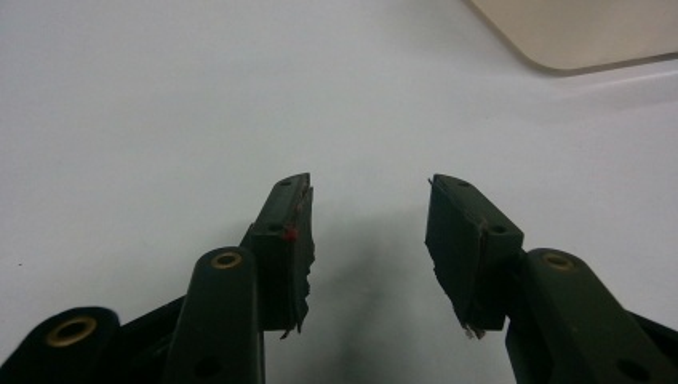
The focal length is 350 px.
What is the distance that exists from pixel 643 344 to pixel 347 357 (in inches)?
3.22

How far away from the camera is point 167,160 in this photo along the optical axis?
15.8 centimetres

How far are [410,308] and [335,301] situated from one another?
0.027 meters

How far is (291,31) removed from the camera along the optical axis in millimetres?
219

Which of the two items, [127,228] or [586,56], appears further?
[586,56]

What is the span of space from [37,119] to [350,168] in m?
0.158

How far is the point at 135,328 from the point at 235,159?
107 mm

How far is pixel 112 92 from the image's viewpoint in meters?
0.184

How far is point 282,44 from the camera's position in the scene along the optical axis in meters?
0.211

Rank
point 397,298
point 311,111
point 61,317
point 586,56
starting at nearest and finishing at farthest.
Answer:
point 61,317 < point 397,298 < point 311,111 < point 586,56

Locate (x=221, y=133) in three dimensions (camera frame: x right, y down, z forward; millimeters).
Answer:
(-57, -28, 168)

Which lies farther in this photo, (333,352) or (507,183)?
(507,183)

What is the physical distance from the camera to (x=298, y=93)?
186mm

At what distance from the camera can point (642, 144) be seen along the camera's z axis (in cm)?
16.9

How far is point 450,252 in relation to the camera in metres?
0.087

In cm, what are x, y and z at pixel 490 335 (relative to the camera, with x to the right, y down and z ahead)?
(4.6, 4.4, 10.6)

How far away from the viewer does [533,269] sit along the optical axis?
2.58 inches
